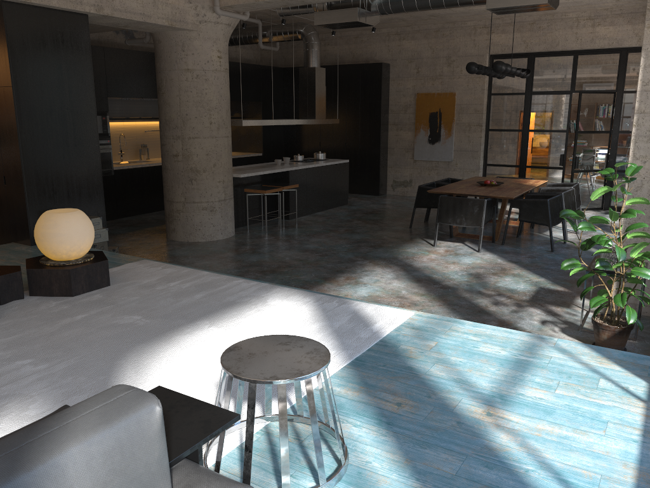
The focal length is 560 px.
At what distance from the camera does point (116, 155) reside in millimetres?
11393

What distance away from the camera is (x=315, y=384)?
10.1ft

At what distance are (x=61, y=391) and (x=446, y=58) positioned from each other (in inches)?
442

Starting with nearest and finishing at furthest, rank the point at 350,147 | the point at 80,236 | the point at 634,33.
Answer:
1. the point at 80,236
2. the point at 634,33
3. the point at 350,147

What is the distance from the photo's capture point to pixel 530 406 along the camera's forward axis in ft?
9.35

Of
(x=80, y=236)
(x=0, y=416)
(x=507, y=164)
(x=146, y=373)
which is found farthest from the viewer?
(x=507, y=164)

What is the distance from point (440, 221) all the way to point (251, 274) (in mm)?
3004

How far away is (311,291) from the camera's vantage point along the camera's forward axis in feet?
15.4

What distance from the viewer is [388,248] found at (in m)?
8.17

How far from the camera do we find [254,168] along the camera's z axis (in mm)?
10064

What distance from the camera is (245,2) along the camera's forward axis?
7457 millimetres

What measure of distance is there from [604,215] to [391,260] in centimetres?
567

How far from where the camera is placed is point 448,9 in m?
10.5

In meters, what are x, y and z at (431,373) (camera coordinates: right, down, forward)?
(0.61, 0.74, 3.22)

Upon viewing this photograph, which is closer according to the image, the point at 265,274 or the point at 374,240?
the point at 265,274

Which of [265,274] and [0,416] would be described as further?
[265,274]

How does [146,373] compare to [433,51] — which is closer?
[146,373]

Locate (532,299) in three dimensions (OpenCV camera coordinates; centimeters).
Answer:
(217, 58, 591)

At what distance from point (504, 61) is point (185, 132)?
7.24 metres

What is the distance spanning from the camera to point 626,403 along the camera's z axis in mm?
2888

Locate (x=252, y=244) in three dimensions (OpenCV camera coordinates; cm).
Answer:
(-108, 0, 840)

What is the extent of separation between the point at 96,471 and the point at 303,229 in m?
8.14

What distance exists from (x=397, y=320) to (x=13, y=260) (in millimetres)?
4026
